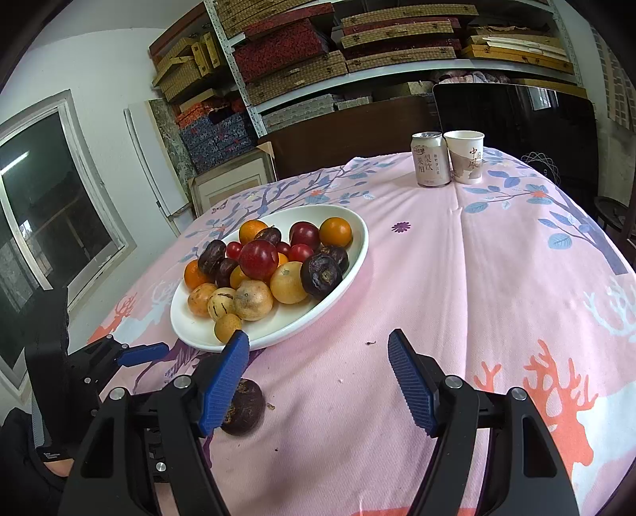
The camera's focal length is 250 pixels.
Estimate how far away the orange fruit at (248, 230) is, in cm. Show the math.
True size ≈ 4.0 cm
Opposite edges: (239, 239), (260, 220)
Size in the image = √((260 - 239)² + (239 - 220)²) = 28 px
Depth = focal length · true size / size in the image = 250 · 4.0 / 28 = 35.7 cm
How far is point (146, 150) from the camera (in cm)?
109.3
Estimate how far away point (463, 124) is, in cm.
77.5
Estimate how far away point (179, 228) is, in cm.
140.6
